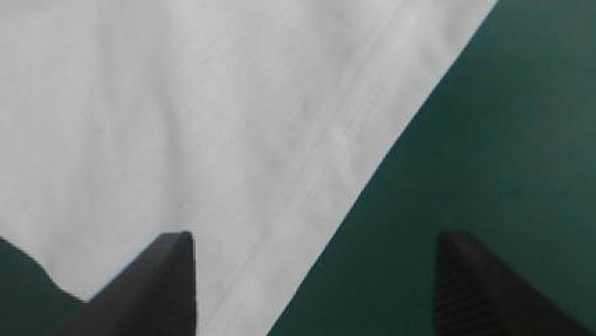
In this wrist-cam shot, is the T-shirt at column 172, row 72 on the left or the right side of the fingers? left
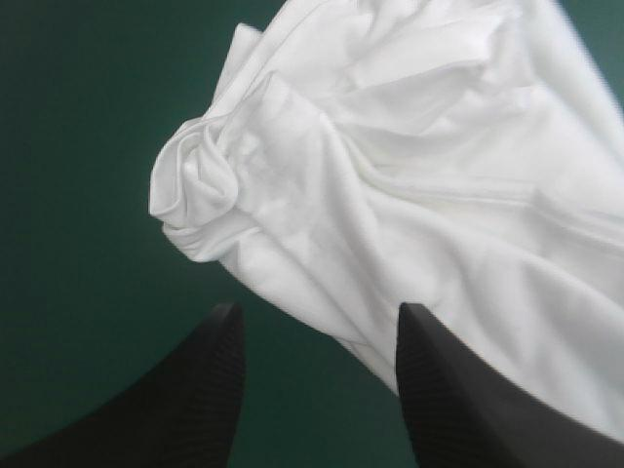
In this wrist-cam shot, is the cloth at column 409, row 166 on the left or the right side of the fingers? right
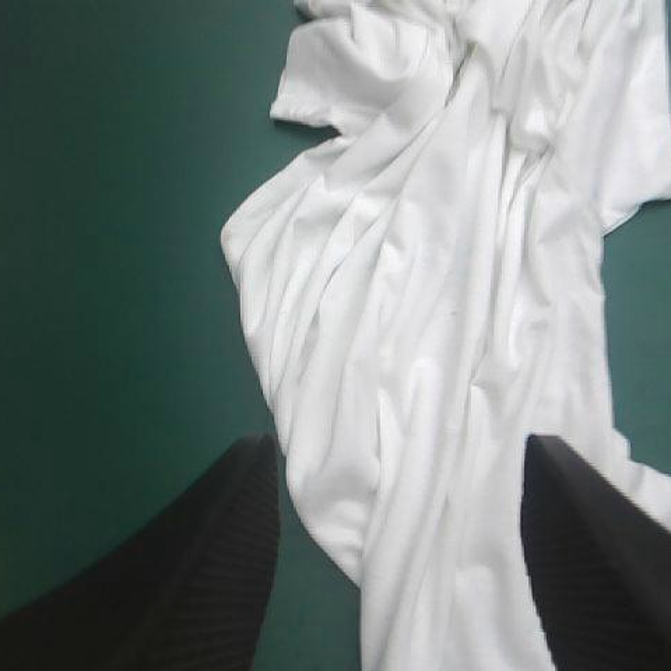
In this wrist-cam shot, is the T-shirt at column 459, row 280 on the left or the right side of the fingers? right
